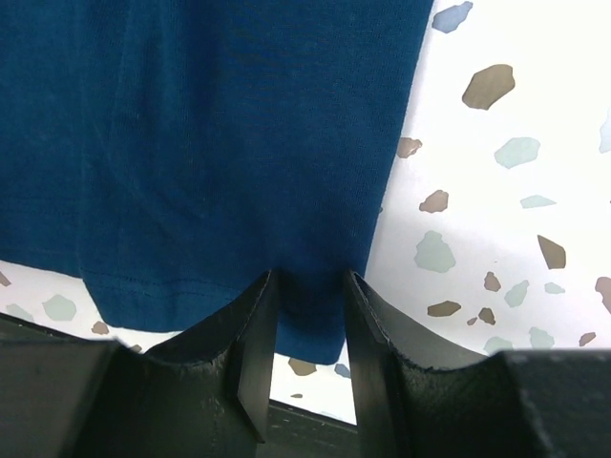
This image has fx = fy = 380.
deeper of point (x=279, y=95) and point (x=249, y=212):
point (x=249, y=212)
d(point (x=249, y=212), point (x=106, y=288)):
7.3 cm
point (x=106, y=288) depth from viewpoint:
15.9 cm
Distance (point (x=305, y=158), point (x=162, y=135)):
5.0 cm
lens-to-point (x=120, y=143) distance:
13.1 cm
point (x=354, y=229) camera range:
14.3 cm
